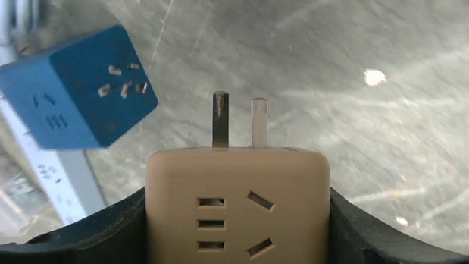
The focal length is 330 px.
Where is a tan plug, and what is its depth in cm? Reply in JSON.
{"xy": [239, 198], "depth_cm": 9.6}
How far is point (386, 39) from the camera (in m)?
0.16
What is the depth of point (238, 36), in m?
0.19
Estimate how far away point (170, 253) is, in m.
0.10
